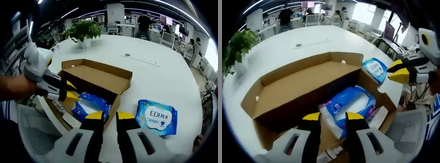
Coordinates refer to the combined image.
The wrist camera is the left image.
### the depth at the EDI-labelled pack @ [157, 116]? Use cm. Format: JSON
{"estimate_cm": 17.0}

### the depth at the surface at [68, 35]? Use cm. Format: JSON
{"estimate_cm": 50.7}

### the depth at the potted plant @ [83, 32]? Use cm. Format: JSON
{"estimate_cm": 50.7}

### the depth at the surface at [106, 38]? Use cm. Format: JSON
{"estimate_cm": 84.9}

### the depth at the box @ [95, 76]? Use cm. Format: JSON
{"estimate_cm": 28.2}

